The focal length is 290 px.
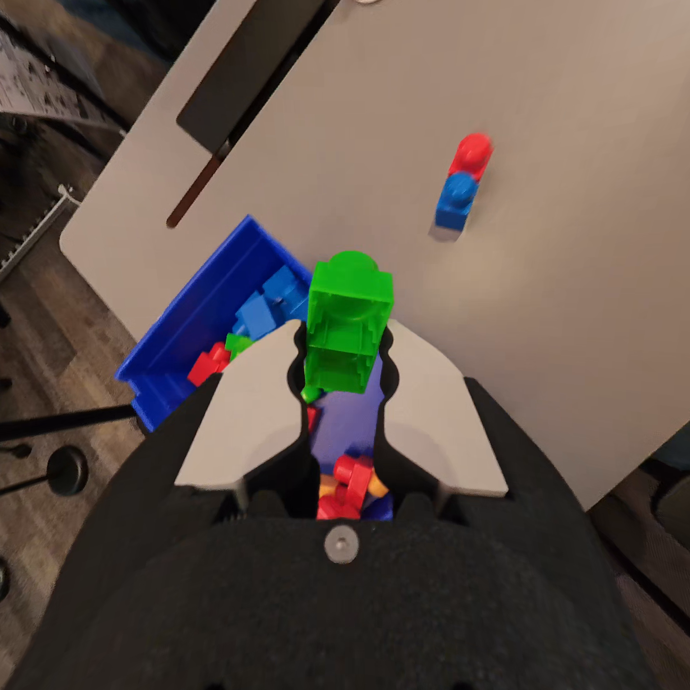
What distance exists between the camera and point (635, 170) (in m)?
0.275

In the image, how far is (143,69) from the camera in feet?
4.770

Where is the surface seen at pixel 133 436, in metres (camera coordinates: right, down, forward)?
(-0.997, 0.431, 1.364)

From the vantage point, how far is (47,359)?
152.3cm

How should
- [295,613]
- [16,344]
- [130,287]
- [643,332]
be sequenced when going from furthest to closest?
[16,344] > [130,287] > [643,332] > [295,613]

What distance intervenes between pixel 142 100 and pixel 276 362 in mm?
2083

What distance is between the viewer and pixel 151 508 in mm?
57

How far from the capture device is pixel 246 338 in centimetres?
33.4

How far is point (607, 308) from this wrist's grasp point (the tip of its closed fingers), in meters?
0.284

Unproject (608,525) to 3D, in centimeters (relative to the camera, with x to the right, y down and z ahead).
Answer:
(81.3, 55.8, 89.3)

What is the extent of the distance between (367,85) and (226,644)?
1.550ft

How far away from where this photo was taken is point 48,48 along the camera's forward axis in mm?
1061

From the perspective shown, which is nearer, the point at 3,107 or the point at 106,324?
the point at 3,107

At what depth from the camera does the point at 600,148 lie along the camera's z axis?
0.284 meters

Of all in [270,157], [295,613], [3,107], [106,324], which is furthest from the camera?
[106,324]

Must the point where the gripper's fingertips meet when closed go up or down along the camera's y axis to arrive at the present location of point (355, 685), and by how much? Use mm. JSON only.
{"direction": "down", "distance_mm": 52}

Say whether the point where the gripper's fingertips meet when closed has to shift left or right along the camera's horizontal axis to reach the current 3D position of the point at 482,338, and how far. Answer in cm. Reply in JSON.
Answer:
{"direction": "right", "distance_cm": 14.5}

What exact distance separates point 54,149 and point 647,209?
2474 millimetres

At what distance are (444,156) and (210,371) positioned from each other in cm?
36.3

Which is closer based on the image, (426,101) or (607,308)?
(607,308)

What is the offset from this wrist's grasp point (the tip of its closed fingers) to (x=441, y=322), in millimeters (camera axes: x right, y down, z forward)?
(105, -15, 170)

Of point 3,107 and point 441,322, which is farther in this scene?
point 3,107

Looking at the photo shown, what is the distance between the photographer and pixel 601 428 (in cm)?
27.2

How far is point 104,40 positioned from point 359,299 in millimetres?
2486

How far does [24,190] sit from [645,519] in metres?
3.146

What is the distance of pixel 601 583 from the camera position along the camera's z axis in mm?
49

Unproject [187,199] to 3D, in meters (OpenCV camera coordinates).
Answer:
(-0.223, -0.205, 0.410)
